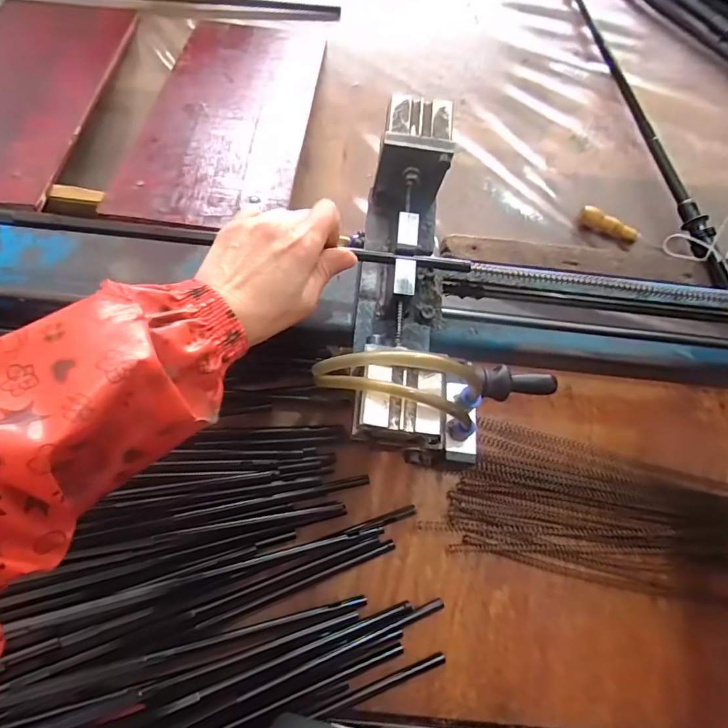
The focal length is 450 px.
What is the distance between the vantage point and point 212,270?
0.938 ft

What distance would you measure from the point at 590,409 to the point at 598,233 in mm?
212

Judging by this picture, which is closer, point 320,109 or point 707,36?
point 320,109

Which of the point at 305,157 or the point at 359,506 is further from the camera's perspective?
the point at 305,157

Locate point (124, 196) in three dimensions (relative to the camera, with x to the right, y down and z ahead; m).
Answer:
(-0.222, -0.154, 0.400)

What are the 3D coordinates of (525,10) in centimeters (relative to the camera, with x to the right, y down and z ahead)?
(22.6, -50.5, 68.0)

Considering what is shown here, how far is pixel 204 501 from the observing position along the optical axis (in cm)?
37.3

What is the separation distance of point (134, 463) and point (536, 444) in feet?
1.166

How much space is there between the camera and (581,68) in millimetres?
626

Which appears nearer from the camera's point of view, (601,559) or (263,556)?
(263,556)

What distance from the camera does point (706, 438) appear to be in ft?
1.587

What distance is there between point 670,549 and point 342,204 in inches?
18.15

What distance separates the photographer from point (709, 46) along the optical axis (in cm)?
65.7

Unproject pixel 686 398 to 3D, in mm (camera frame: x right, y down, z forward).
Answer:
(322, 36, 487)

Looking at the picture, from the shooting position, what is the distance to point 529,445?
444mm

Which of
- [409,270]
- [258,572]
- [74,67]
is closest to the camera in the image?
[409,270]

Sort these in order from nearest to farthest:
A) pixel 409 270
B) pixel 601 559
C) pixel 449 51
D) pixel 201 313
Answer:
pixel 201 313 → pixel 409 270 → pixel 601 559 → pixel 449 51

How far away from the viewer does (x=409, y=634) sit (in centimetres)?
37.5

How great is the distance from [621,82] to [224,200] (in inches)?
20.55

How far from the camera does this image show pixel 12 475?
17.3 centimetres

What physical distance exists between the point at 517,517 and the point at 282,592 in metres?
0.223

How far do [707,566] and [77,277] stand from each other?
57.3 cm

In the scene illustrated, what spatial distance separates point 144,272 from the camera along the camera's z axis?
365 millimetres
